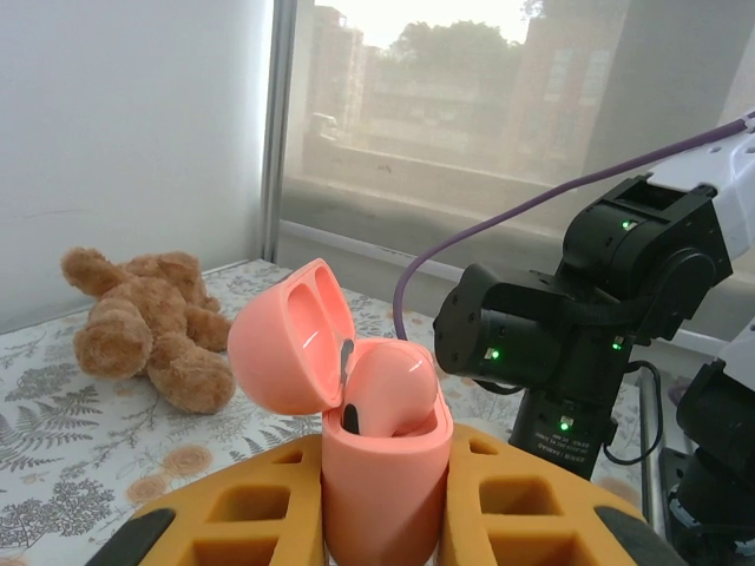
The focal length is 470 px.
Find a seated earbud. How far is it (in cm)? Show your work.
Location: (392, 386)
Edges: (346, 386), (437, 391)
Size in the image = sqrt((437 - 346)**2 + (391 - 386)**2) = 91 px
Physical size ~ 1.5 cm
Distance from the camera = focal length * physical size / size in the image = 470 * 1.5 / 91 = 7.7 cm
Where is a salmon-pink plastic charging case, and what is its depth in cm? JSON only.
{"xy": [383, 484], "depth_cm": 6.6}
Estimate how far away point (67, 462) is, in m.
0.389
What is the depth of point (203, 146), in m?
0.815
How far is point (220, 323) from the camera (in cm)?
58.5
